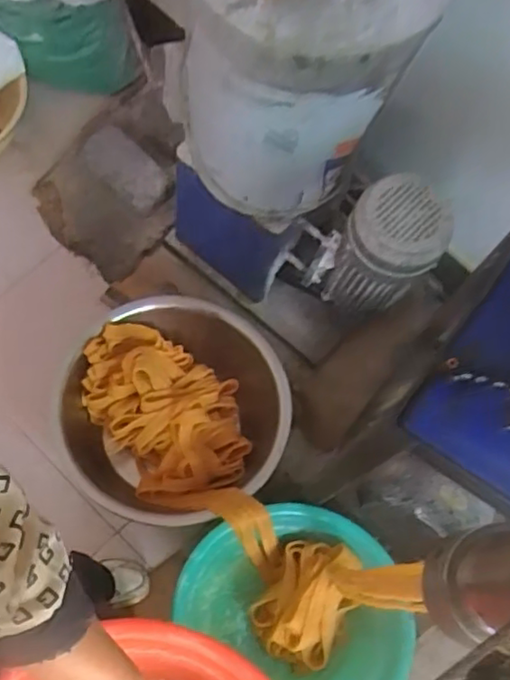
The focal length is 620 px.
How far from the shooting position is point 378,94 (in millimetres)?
932

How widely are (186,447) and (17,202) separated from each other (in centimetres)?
72.4

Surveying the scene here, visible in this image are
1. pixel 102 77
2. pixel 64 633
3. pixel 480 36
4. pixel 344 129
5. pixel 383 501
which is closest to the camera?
pixel 64 633

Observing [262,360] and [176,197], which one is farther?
[176,197]

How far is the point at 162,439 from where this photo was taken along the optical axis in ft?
4.123

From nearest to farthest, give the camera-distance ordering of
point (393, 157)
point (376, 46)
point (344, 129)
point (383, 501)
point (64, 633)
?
1. point (64, 633)
2. point (376, 46)
3. point (344, 129)
4. point (383, 501)
5. point (393, 157)

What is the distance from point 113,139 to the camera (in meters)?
1.537

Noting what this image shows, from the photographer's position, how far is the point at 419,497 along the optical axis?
3.449 feet

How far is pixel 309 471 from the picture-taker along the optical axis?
4.311 feet

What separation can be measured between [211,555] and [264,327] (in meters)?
0.510

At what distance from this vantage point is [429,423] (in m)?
0.715

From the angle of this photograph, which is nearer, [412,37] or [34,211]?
[412,37]

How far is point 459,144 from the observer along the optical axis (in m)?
1.344

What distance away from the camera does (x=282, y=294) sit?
1.383 metres

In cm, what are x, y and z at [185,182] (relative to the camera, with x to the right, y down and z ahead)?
(-15.5, -31.5, 140.6)

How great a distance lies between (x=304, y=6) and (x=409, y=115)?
0.568 meters

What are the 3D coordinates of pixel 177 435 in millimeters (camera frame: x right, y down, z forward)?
(-158, 197, 1254)

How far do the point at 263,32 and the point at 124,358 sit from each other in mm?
632

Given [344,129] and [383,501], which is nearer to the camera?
[344,129]

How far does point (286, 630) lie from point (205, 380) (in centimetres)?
52.1

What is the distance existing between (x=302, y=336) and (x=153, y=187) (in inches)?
19.03

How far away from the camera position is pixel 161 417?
1.245m

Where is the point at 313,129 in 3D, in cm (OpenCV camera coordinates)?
(7.0, -27.2, 95.6)
